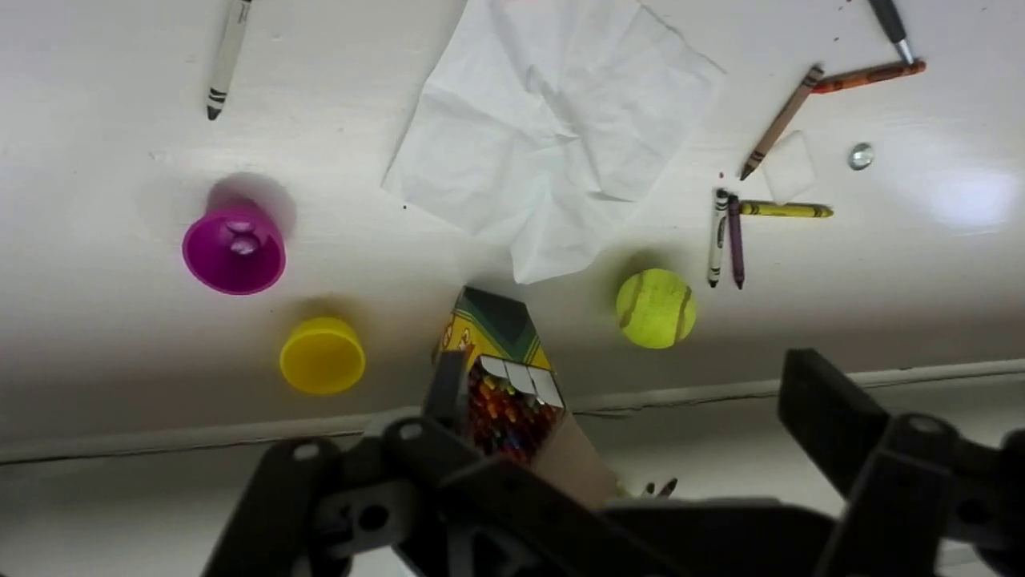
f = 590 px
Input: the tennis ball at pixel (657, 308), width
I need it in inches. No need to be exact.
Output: approx. 2 in
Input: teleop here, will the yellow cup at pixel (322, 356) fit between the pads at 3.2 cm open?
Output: no
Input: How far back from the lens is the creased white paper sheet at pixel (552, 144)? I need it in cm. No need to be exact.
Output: approx. 39 cm
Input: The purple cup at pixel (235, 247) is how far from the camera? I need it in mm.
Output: approx. 388 mm
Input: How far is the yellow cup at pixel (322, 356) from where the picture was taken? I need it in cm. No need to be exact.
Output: approx. 43 cm
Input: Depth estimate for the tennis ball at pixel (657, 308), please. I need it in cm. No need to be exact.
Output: approx. 43 cm
